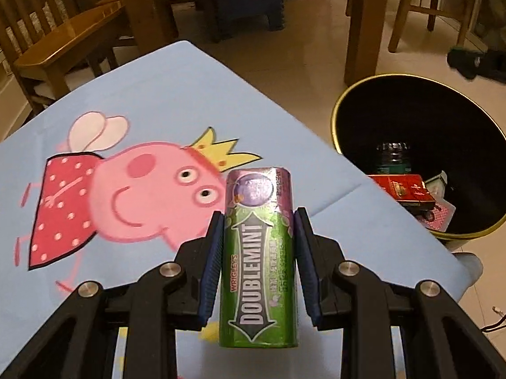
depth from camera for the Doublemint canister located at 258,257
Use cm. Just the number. 9.5
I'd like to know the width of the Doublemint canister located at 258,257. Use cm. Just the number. 2.7
